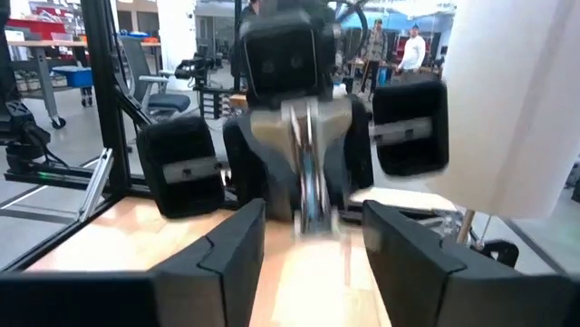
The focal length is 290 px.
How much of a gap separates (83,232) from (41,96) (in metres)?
4.009

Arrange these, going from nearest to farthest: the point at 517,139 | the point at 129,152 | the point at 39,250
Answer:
the point at 517,139, the point at 39,250, the point at 129,152

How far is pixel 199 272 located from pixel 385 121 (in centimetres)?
15.8

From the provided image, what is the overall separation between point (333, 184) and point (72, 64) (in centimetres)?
460.1

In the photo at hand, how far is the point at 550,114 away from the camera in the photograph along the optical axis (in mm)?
284

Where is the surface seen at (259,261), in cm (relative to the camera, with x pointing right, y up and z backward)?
(-0.9, -3.1, -9.4)

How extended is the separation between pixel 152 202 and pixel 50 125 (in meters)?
3.844

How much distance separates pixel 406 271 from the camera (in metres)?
0.074

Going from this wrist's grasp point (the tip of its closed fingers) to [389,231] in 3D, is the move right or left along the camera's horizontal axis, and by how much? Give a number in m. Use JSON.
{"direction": "right", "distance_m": 0.018}

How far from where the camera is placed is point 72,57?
3.611 m

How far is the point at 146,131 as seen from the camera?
176 mm

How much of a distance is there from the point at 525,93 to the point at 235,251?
1.117 ft

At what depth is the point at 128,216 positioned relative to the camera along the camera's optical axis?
22.70 inches

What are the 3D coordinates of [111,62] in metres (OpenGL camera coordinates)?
(-0.328, 0.187, -0.542)

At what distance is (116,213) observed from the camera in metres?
0.584

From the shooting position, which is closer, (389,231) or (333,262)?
(389,231)

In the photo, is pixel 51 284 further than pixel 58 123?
No

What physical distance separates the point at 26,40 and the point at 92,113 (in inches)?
43.77

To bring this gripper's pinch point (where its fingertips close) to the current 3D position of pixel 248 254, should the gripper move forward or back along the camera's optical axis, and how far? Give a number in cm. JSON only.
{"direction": "back", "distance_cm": 3.1}

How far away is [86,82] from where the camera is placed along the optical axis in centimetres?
356.9

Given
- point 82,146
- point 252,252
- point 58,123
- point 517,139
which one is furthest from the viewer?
point 58,123

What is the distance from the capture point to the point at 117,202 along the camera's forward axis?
0.620 m

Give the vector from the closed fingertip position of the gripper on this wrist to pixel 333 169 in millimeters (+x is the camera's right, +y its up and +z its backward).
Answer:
(9, 16, -16)

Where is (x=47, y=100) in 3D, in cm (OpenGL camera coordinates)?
(-281.4, 72.8, -339.3)

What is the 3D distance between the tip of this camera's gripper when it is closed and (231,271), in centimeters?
5.1

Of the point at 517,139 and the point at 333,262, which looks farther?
the point at 333,262

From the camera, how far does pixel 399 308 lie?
0.259 feet
